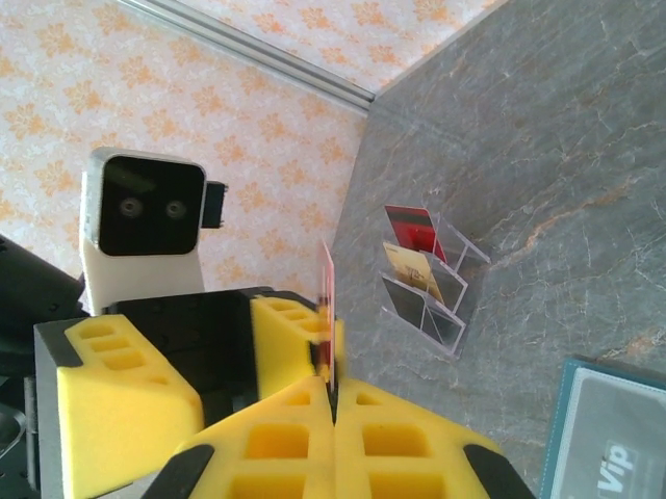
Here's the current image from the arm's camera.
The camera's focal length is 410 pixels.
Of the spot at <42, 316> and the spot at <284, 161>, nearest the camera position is the spot at <42, 316>.
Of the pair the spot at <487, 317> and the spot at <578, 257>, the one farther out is the spot at <487, 317>.
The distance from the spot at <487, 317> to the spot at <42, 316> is 30.8 centimetres.
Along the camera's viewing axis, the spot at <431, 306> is 34.6 centimetres out.
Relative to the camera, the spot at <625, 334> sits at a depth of 23.6 centimetres.
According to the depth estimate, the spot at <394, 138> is 62.1 centimetres from the camera.
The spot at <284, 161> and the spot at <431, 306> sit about 51.7 centimetres from each other.
